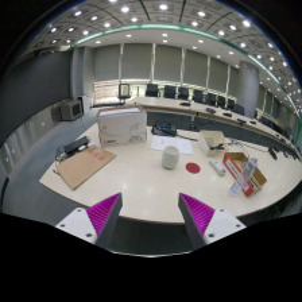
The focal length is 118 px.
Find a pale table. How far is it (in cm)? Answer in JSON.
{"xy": [142, 189], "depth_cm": 51.1}
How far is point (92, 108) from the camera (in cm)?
452.3
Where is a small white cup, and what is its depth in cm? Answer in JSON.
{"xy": [170, 157], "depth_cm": 58.2}
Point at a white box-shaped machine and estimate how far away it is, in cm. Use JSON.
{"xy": [122, 128], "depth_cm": 72.1}
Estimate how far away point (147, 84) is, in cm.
437.9
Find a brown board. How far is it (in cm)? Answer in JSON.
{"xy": [84, 166], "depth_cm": 58.5}
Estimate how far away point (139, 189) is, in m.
0.51
